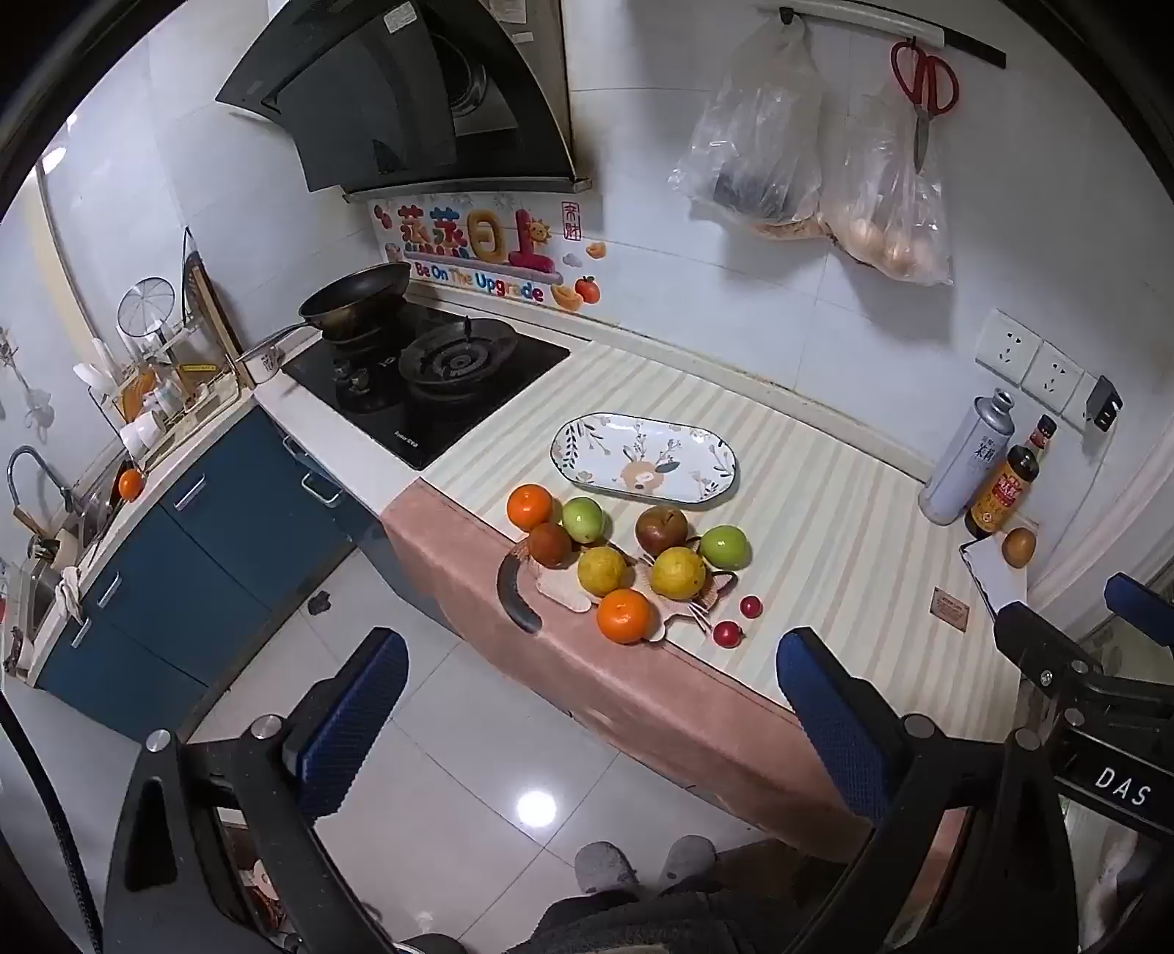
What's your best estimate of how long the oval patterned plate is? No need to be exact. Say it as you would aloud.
twenty-eight centimetres
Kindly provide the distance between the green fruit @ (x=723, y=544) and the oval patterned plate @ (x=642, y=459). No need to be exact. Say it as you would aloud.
twenty-one centimetres
